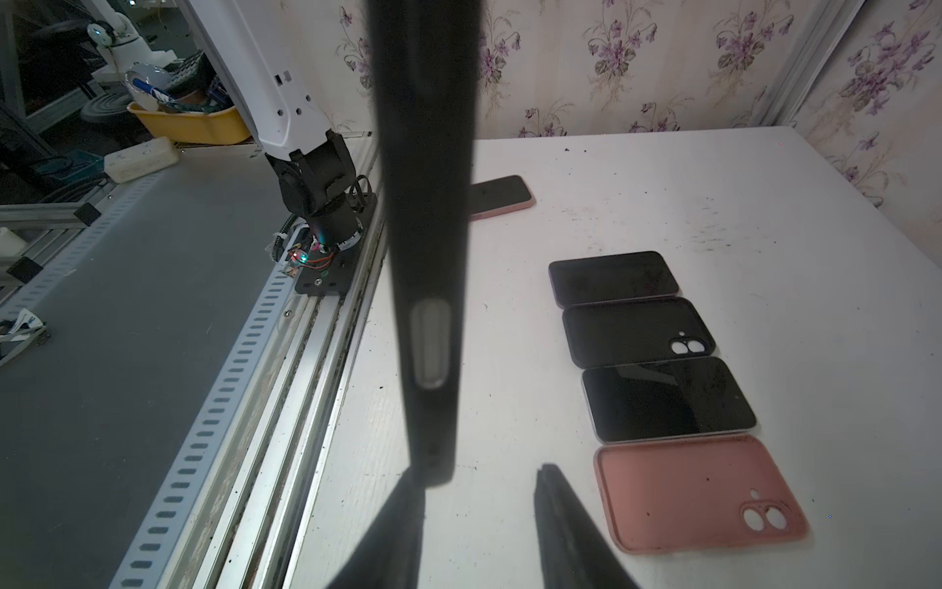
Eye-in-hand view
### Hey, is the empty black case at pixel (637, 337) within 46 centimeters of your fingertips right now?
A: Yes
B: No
A

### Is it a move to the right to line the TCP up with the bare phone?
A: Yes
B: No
A

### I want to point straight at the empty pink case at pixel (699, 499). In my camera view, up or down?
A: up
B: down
B

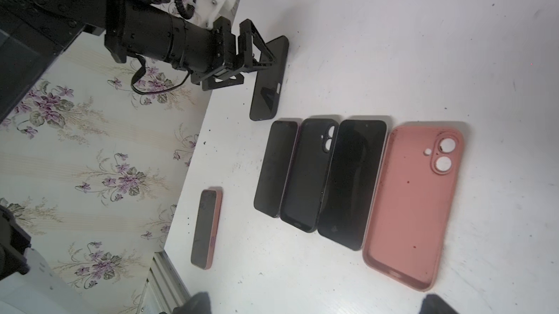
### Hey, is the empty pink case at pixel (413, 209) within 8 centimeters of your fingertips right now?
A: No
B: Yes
A

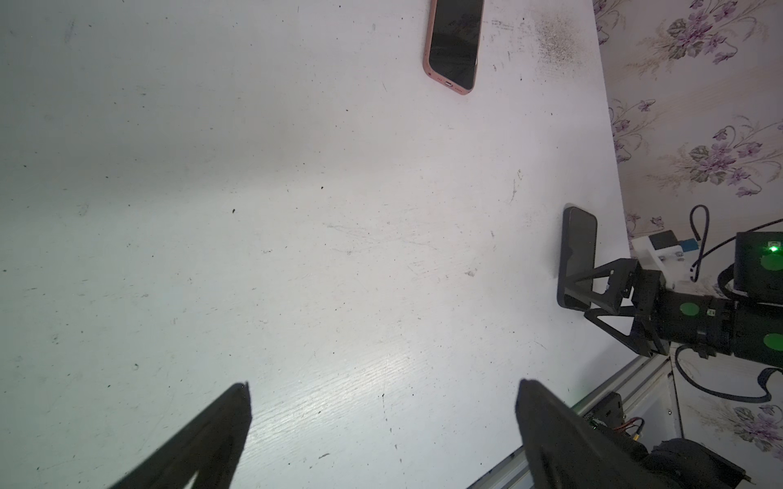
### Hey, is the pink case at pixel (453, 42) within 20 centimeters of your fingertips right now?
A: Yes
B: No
B

